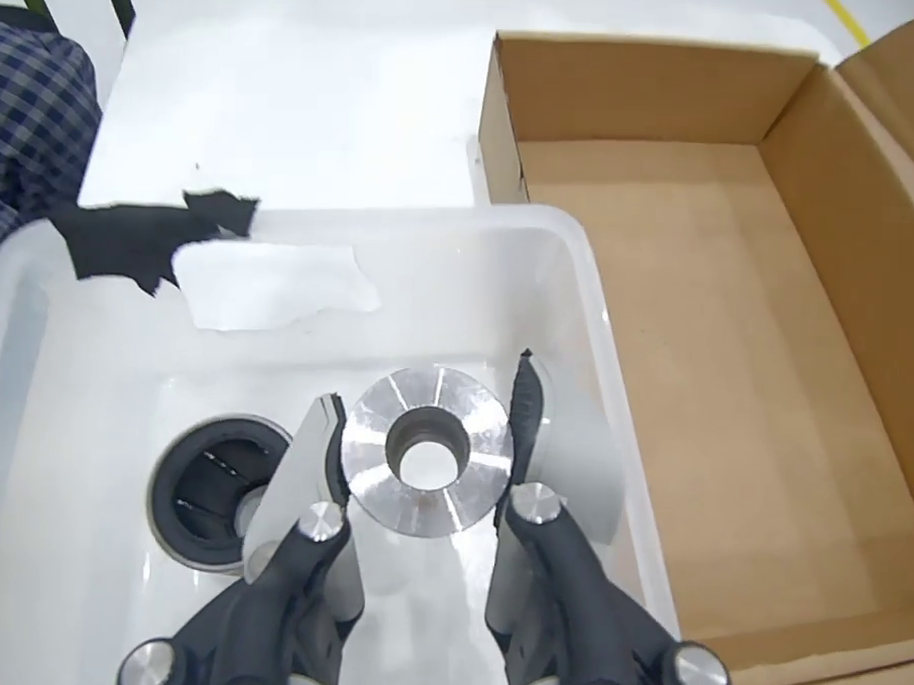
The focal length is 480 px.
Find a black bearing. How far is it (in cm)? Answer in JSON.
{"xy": [206, 489], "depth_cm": 18.0}
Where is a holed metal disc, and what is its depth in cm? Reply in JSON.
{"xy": [474, 420], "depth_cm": 11.1}
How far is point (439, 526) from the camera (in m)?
0.103
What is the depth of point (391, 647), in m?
0.203
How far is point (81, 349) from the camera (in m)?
0.190
